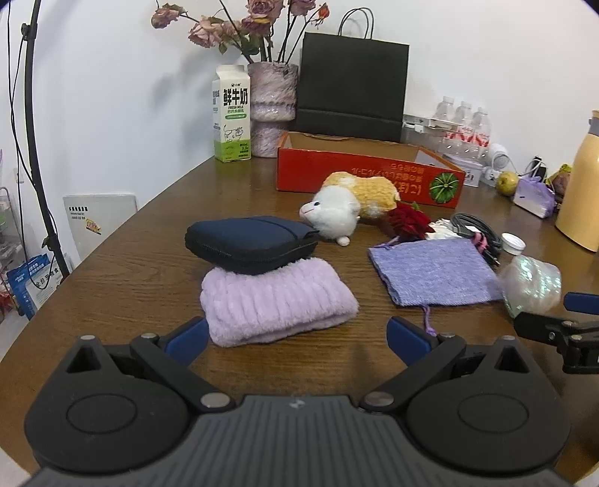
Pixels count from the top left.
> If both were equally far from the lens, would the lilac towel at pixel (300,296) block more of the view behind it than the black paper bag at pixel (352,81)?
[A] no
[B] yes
A
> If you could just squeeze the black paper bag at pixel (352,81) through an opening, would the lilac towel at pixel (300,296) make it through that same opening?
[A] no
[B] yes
B
